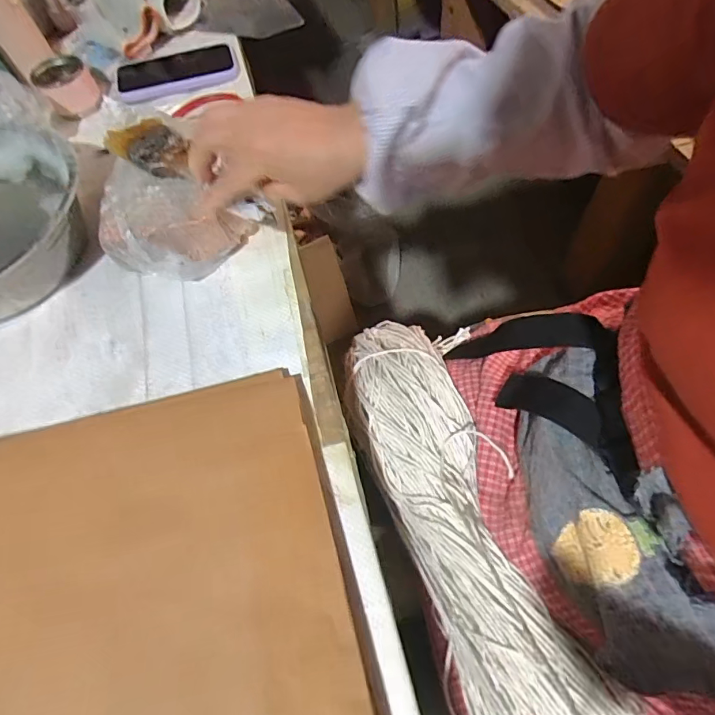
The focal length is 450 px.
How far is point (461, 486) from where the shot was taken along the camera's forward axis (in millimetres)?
369

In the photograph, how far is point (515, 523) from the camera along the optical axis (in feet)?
1.104

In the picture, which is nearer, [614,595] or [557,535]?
[614,595]

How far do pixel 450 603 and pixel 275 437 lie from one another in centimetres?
19.1

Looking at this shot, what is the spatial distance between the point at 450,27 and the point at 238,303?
47.37 inches

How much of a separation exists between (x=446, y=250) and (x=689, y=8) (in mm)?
917

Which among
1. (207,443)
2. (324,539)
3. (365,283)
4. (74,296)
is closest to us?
(324,539)

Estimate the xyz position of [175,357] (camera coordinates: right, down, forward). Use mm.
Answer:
(-157, 0, 387)

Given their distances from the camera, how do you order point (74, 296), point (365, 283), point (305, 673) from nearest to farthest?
point (305, 673), point (74, 296), point (365, 283)

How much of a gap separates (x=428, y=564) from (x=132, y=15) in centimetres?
79.4

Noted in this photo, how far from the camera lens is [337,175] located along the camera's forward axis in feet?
1.104

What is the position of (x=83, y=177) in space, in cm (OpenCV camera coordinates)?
(-31.7, -20.9, 52.1)

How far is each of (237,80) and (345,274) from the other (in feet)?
2.014

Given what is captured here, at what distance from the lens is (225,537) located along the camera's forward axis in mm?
286

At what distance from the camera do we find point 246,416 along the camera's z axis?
1.073ft

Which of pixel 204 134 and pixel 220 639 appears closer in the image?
pixel 220 639

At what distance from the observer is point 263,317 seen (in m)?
0.402

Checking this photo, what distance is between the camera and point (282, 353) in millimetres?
380

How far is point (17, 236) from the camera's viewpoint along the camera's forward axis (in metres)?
0.421

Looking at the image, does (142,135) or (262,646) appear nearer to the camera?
(262,646)

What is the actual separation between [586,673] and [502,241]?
3.207 ft

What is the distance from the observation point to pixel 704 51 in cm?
24.4

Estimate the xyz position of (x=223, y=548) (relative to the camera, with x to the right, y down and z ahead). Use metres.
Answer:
(-0.084, 0.120, 0.283)
